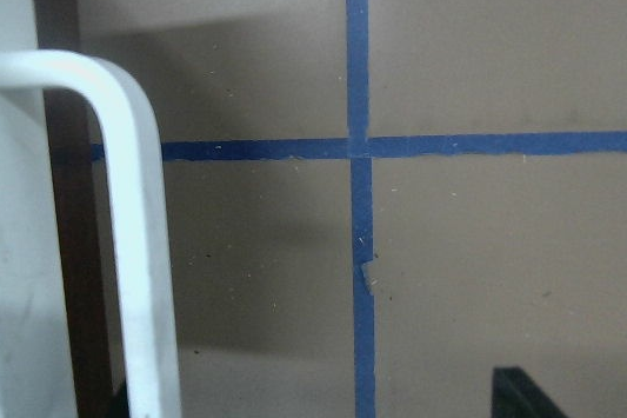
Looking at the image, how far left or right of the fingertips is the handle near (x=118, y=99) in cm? My estimate is 5.0 centimeters to the left.
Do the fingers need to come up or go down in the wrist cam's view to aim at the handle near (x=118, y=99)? Move the hand up.
